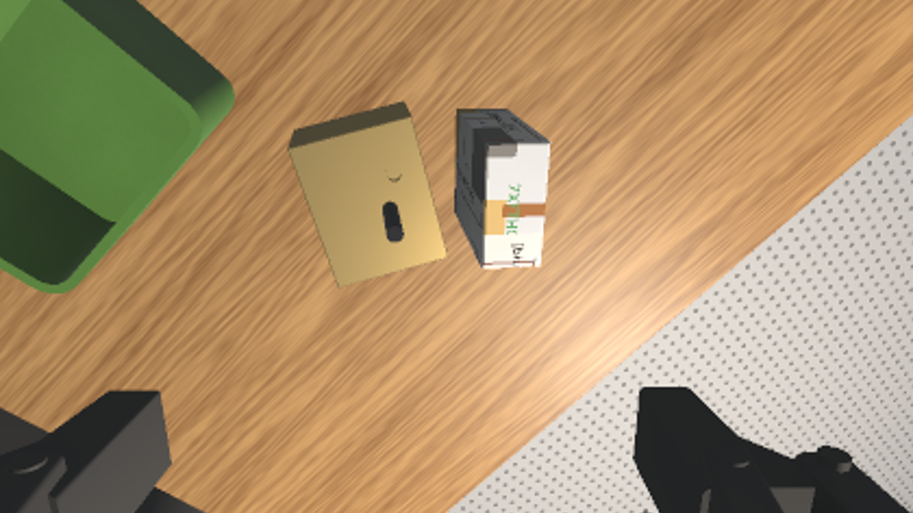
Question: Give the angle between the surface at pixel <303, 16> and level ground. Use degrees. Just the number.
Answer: 0

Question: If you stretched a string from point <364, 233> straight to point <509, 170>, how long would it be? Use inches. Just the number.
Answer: 3.0

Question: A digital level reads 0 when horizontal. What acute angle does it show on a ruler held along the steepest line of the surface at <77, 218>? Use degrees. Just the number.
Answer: 90

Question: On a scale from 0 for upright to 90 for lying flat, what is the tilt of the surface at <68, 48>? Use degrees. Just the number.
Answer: 90

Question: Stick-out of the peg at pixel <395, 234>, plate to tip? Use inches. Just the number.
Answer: 1.2

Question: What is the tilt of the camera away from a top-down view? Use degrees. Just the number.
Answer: 25

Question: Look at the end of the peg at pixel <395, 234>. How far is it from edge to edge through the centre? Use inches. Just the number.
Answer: 0.3

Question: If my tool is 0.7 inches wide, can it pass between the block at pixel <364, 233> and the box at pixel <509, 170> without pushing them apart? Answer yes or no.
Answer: no

